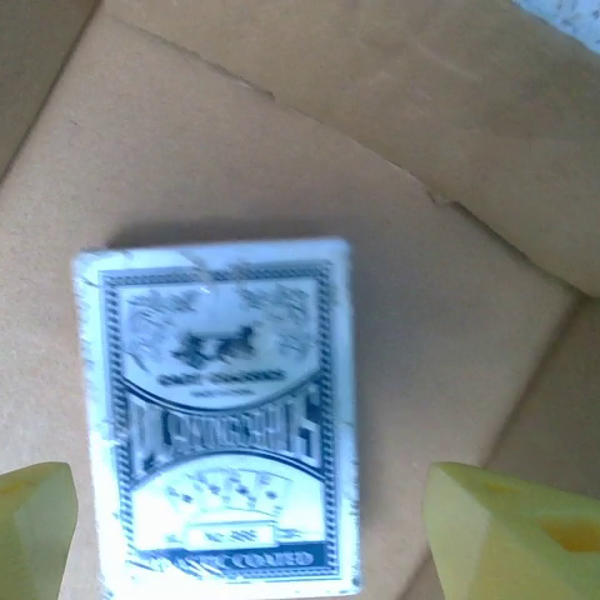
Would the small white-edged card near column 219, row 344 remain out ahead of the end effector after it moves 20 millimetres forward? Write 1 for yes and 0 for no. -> 1
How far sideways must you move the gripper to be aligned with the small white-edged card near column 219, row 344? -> 7 millimetres left
